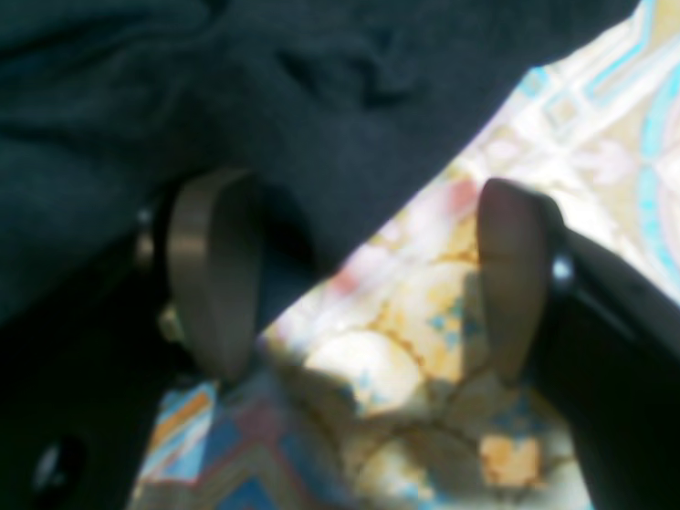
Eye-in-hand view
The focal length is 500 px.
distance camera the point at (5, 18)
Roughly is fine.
~13cm
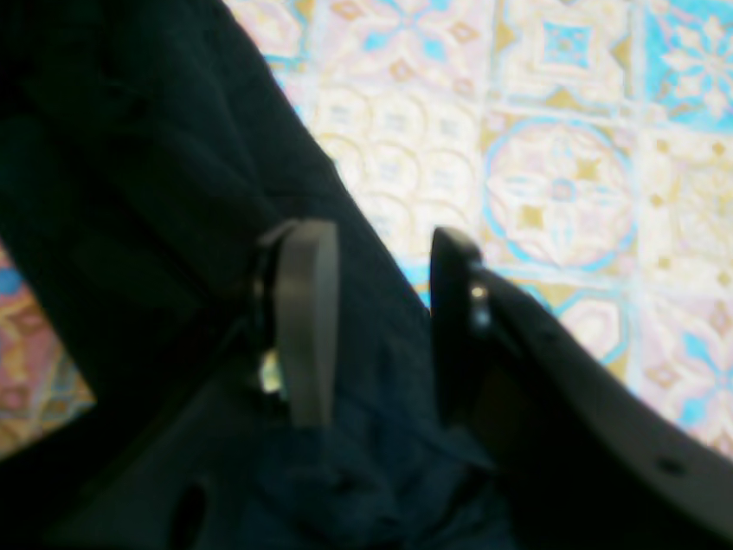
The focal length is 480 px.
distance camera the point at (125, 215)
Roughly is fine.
~19cm
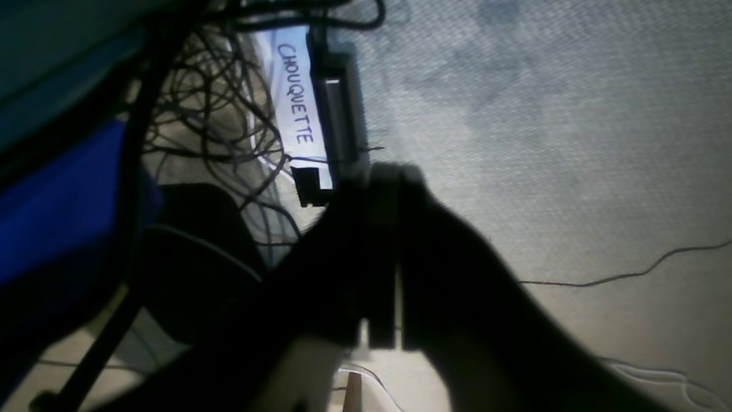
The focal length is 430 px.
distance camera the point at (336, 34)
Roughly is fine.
~58cm
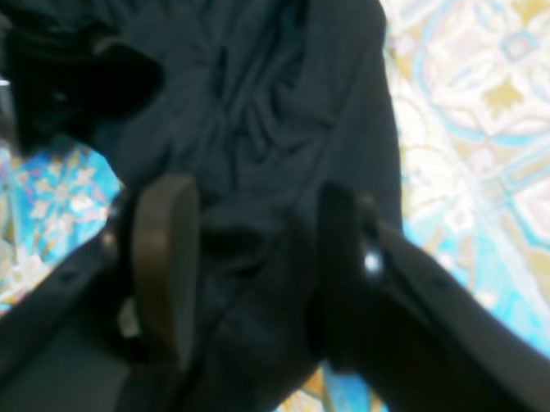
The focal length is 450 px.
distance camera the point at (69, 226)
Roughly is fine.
~29cm
